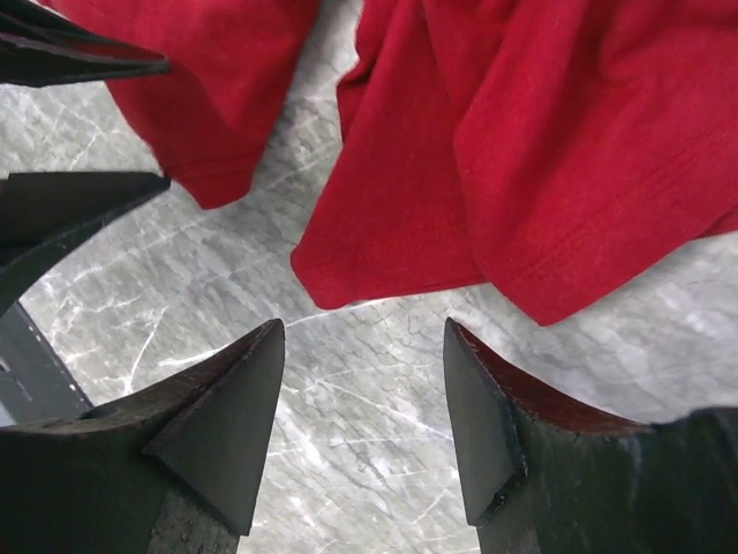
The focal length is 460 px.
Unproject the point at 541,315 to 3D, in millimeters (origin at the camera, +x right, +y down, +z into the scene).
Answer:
(65, 16, 179)

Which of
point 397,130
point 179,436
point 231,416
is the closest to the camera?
point 179,436

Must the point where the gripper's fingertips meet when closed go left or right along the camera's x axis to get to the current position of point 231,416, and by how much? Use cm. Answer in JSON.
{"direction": "left", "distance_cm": 2.6}

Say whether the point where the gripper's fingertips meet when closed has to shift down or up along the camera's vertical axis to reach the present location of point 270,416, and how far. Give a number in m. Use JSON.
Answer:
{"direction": "down", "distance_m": 0.022}

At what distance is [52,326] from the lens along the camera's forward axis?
0.369 m

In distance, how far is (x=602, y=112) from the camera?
15.8 centimetres

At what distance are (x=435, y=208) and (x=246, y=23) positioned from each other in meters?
0.111

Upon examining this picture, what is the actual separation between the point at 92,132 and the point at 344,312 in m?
0.205

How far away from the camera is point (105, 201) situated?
0.665 feet

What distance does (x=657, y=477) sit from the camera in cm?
4.0

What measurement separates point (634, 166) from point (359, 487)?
218mm

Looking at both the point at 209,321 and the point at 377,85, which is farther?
the point at 209,321

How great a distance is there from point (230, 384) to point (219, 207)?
0.158 meters

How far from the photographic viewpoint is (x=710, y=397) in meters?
0.172

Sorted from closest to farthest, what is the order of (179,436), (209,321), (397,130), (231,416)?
(179,436) < (231,416) < (397,130) < (209,321)

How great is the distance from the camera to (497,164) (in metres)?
0.169

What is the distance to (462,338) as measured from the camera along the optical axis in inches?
4.80

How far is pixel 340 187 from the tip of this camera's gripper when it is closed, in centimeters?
7.0

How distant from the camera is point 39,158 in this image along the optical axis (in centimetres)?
32.0

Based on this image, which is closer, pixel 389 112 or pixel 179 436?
pixel 179 436

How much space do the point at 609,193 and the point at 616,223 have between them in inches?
0.45

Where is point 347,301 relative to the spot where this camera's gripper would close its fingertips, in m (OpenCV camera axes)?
(-0.010, -0.005, 0.074)

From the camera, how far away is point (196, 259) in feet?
0.902

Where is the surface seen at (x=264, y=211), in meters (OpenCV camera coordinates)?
(-0.061, -0.034, 0.243)

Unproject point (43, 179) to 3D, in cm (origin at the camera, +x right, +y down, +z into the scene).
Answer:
(-15.2, -4.3, 20.4)

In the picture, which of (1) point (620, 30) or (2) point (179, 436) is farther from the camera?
(1) point (620, 30)

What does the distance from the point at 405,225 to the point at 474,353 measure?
0.326 ft
